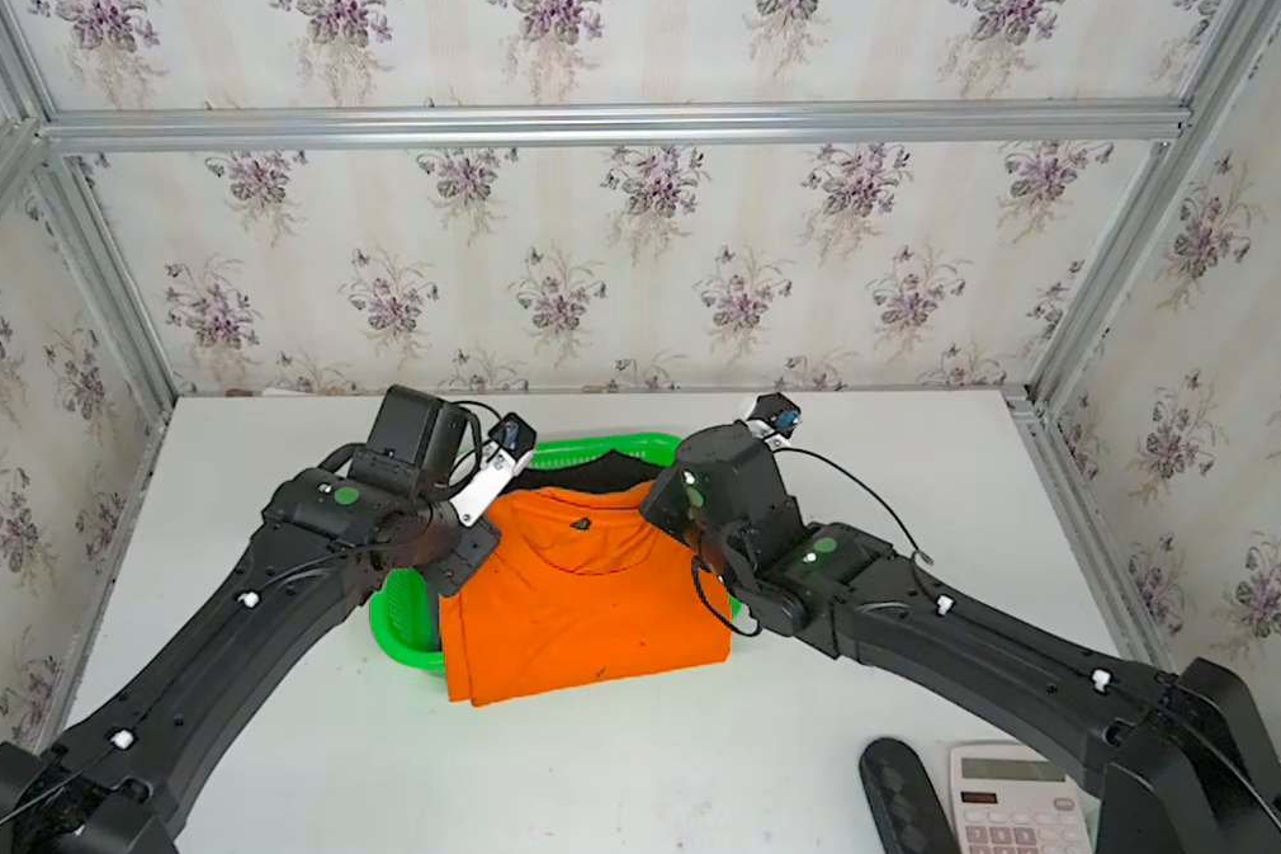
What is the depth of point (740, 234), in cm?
111.0
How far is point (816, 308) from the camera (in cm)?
117.9
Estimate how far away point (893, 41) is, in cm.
93.4
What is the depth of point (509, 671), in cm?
86.6
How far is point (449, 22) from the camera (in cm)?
91.9
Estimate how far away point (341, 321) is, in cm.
119.1
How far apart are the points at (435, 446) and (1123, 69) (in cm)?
83.0
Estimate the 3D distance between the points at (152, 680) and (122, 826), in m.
0.081
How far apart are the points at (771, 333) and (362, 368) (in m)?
0.544
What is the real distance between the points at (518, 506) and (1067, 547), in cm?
68.4
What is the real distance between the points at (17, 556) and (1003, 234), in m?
1.161
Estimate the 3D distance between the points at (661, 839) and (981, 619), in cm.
44.2
